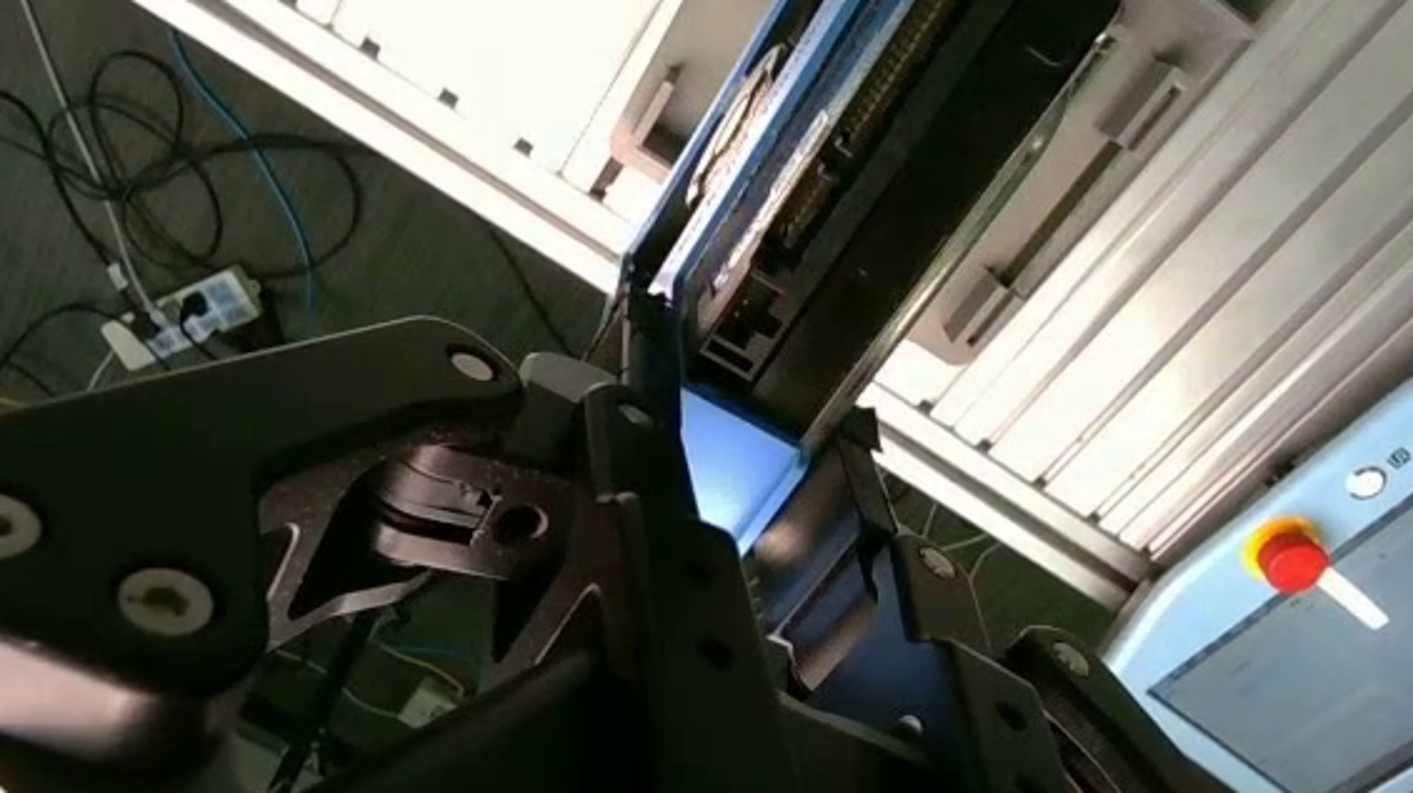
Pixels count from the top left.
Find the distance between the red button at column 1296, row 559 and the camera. In camera coordinates, the red button at column 1296, row 559 has a depth of 488mm.
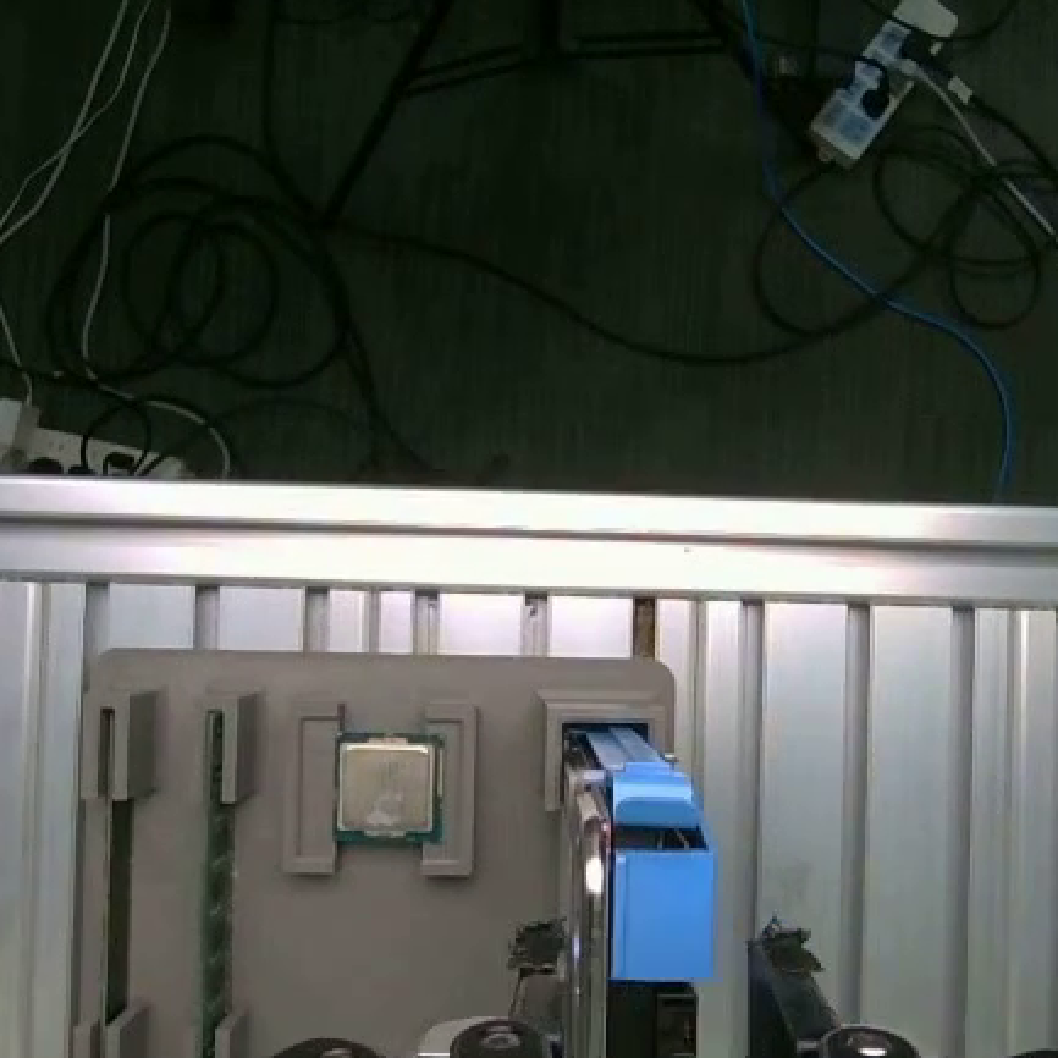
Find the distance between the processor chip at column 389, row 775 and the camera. In camera coordinates, the processor chip at column 389, row 775 has a depth of 332mm.
